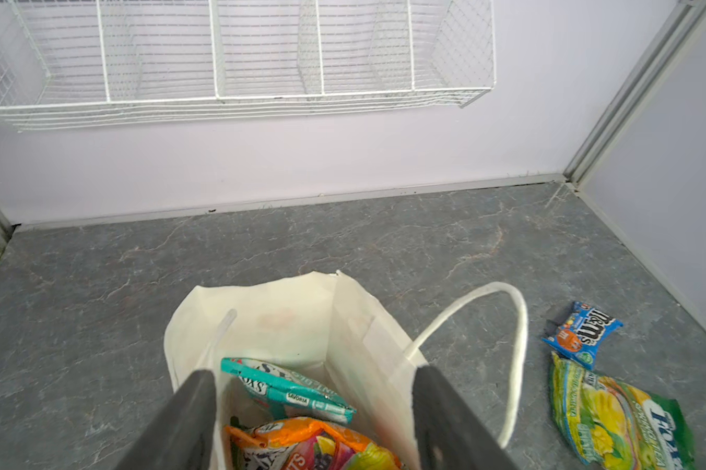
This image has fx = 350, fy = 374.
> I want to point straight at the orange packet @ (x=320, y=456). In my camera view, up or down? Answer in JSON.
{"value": "down"}
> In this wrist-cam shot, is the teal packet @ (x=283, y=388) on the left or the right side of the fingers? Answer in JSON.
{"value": "left"}
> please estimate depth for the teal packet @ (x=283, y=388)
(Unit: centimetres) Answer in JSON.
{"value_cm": 31.8}
